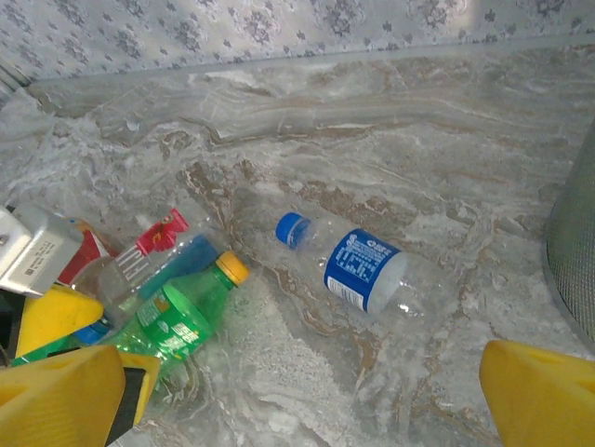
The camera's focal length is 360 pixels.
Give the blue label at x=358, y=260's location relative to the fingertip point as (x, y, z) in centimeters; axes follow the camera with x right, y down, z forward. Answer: (4.3, -0.8, 17.6)
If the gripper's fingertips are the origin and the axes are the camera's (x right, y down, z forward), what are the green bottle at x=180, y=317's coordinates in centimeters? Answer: (-9.5, 3.9, 19.6)
